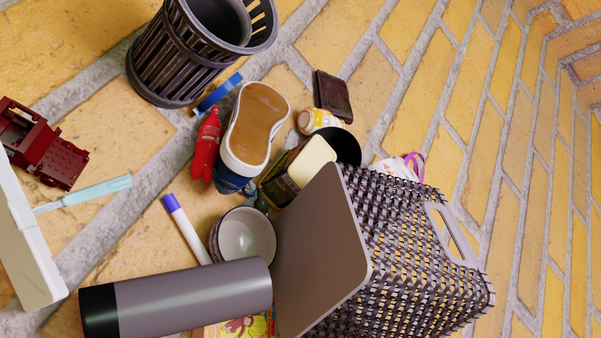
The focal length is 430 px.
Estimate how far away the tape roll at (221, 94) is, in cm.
76.4
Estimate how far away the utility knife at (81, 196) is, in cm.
60.1
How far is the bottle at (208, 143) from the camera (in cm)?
74.9
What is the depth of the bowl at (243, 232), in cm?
71.8
